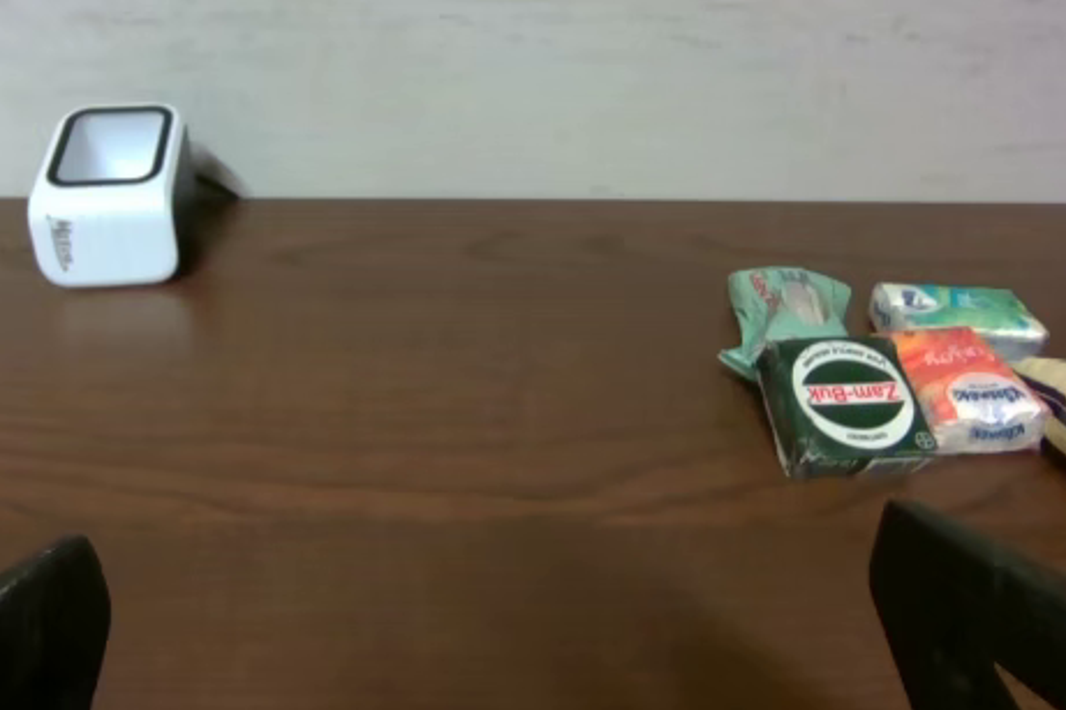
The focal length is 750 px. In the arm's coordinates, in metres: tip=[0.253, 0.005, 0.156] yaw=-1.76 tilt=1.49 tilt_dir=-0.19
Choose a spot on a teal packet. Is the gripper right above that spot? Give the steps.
Teal packet: pixel (787, 301)
Spot straight below the gripper: below the image
Gap right in the image ≈ 0.176 m
Gap up in the image ≈ 0.303 m
Image right, in the arm's axes = (cos(yaw), sin(yaw)) = (cos(-1.76), sin(-1.76)) = (-0.188, -0.982)
Image up, in the arm's axes = (-sin(yaw), cos(yaw)) = (0.982, -0.188)
Move = gap right × image right + gap up × image up = 0.176 × (-0.188, -0.982) + 0.303 × (0.982, -0.188) = (0.264, -0.230) m
Goal = tip + move = (0.253, 0.005) + (0.264, -0.230) = (0.517, -0.225) m
Length of the move = √(0.264² + (-0.230)²) = 0.350 m
Lined up (within 0.02 m)? 0.350 ≥ 0.02, so no
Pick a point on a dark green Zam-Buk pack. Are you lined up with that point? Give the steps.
Dark green Zam-Buk pack: pixel (849, 424)
Spot straight below the gripper: below the image
Gap right in the image ≈ 0.171 m
Gap up in the image ≈ 0.204 m
Image right, in the arm's axes = (cos(yaw), sin(yaw)) = (cos(-1.76), sin(-1.76)) = (-0.188, -0.982)
Image up, in the arm's axes = (-sin(yaw), cos(yaw)) = (0.982, -0.188)
Move = gap right × image right + gap up × image up = 0.171 × (-0.188, -0.982) + 0.204 × (0.982, -0.188) = (0.168, -0.206) m
Goal = tip + move = (0.253, 0.005) + (0.168, -0.206) = (0.421, -0.201) m
Length of the move = √(0.168² + (-0.206)²) = 0.266 m
Lined up (within 0.02 m)? 0.266 ≥ 0.02, so no
